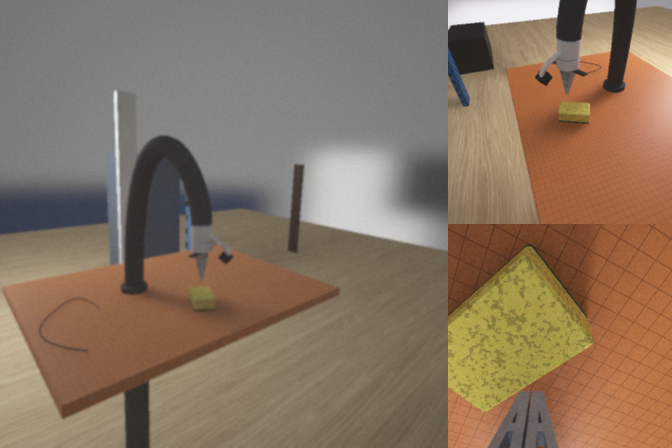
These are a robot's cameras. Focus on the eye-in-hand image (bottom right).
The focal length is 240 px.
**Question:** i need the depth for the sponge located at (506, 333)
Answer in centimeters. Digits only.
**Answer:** 14.3

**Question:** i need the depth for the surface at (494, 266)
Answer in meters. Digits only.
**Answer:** 0.162

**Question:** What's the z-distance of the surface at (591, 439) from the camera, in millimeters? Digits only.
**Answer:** 253

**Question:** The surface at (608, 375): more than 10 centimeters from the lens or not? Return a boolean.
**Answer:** true

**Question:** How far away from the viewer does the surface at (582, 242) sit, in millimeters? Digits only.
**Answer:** 156

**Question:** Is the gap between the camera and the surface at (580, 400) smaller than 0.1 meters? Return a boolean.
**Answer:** false

